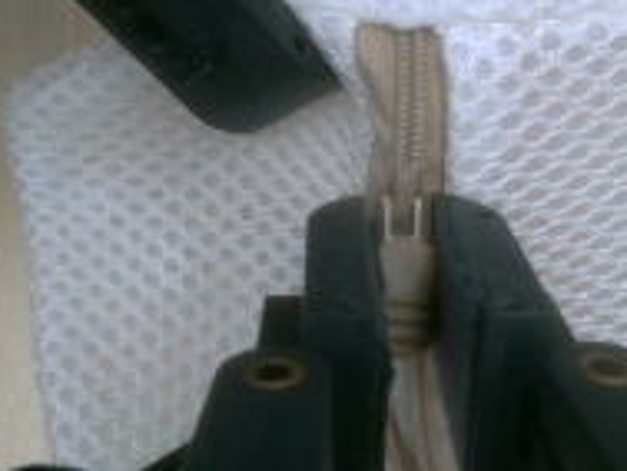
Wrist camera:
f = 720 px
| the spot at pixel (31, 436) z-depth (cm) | 14.7 |
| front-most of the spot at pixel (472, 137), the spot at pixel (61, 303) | spot at pixel (472, 137) |
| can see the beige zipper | YES |
